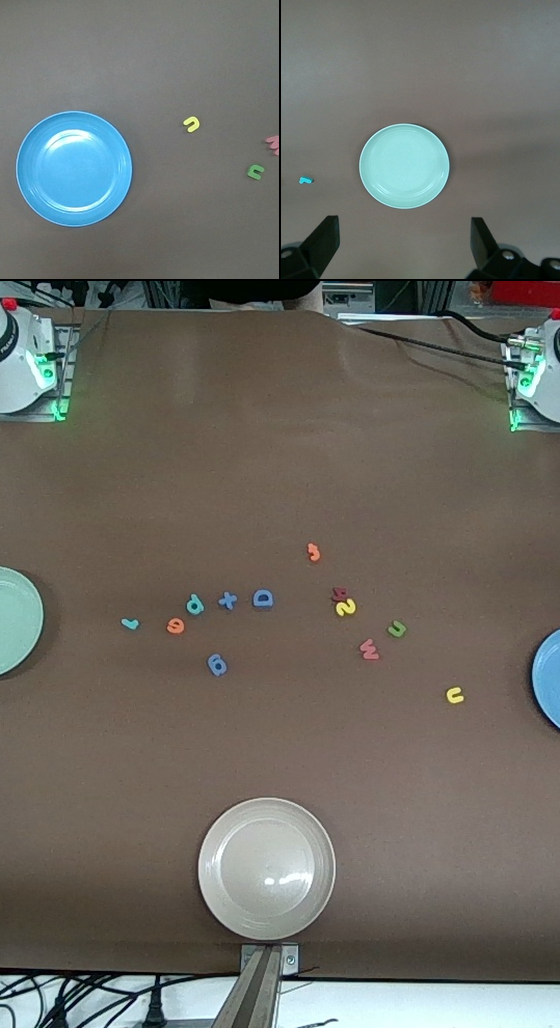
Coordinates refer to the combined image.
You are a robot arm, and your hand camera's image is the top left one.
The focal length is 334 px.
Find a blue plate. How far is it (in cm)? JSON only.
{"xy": [75, 169], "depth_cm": 58.4}
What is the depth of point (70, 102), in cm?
58.5
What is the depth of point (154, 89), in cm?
58.1
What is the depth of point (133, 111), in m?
0.584
